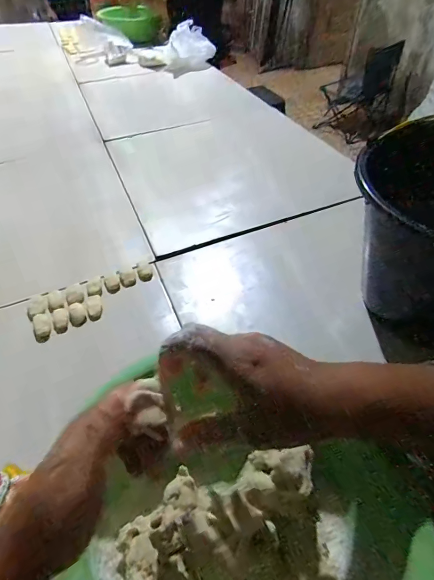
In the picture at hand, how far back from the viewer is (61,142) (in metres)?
0.933

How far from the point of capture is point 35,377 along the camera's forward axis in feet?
1.560

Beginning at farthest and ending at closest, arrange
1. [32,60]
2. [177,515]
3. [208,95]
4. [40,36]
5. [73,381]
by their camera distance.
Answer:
[40,36] → [32,60] → [208,95] → [73,381] → [177,515]

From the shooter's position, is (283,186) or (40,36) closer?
(283,186)

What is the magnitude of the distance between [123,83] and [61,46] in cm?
48.0

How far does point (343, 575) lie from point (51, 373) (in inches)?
15.72

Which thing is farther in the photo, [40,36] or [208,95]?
[40,36]

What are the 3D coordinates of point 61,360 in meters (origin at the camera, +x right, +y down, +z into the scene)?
(-0.214, 0.098, 0.492)

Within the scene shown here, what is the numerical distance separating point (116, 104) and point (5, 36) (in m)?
0.948

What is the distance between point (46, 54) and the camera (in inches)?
56.50

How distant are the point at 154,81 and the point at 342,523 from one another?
1404 mm

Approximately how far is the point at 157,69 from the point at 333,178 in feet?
3.416

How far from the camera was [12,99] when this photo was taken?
1094mm

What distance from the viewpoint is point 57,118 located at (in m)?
1.035

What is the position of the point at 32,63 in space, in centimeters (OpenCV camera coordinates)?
(-71.4, -87.6, 137.8)

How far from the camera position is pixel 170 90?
1210mm

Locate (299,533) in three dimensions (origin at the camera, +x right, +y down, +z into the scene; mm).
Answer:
(74, 220, 323)

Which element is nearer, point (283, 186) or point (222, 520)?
point (222, 520)

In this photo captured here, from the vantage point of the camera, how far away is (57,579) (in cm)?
26.7

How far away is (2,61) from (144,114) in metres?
0.744

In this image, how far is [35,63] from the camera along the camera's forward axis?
1.381 meters

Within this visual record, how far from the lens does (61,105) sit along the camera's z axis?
109.4 cm

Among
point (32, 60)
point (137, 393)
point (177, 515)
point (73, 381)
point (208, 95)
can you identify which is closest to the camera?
point (137, 393)
